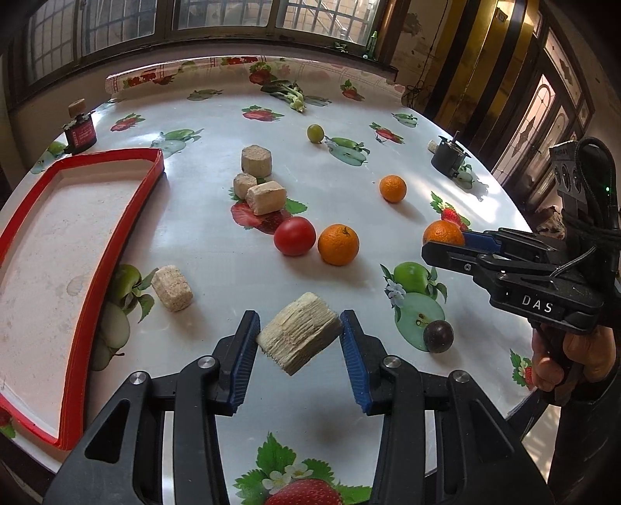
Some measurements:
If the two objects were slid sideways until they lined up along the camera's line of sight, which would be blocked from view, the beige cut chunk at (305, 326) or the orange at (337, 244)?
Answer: the orange
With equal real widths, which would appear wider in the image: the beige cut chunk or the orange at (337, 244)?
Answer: the beige cut chunk
